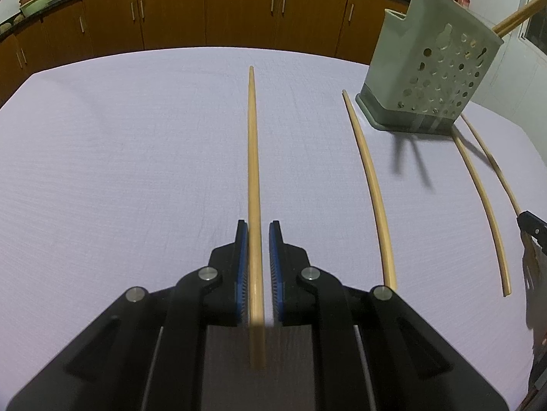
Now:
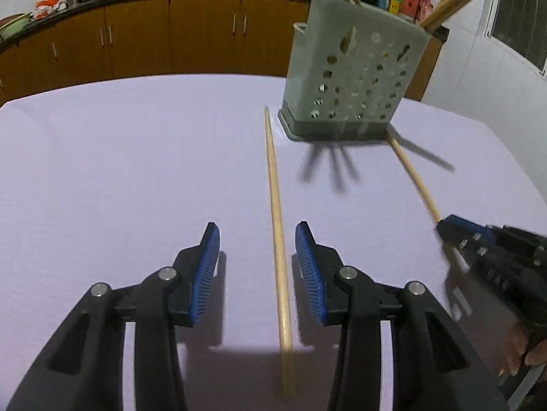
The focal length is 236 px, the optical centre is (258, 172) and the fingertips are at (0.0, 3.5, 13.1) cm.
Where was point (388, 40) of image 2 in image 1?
[472, 41]
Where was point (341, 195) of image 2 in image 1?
[430, 191]
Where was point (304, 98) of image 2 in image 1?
[395, 87]
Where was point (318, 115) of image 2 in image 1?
[404, 105]
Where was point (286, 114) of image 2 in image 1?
[369, 100]
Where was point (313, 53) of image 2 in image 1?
[413, 44]
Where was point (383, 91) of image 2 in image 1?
[459, 89]
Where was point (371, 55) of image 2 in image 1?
[457, 54]
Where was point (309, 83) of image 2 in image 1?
[403, 73]
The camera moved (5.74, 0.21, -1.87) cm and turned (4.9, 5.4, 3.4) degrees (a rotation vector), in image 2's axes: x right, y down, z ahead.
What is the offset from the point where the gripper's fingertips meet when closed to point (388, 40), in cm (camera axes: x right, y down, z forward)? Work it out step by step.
Same point in image 1: (472, 41)
Lens distortion: too large to triangulate
Estimated depth ≈ 16.6 cm
Right of the camera ≈ 11.8 cm
Down from the camera ≈ -11.9 cm
Offset = (right, down, depth) - fingertips = (11.8, -11.9, 16.6) - (0.0, 3.5, 13.1) = (11.8, -15.4, 3.5) cm
Between the fingers? no
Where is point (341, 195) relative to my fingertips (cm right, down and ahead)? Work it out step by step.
Same point in image 1: (430, 191)
Lens distortion: too large to triangulate
Estimated depth ≈ 19.3 cm
Right of the camera ≈ 7.1 cm
Down from the camera ≈ 2.0 cm
Offset = (right, down, depth) - fingertips = (7.1, 2.0, 19.3) - (0.0, 3.5, 13.1) = (7.1, -1.5, 6.2) cm
Between the fingers? no
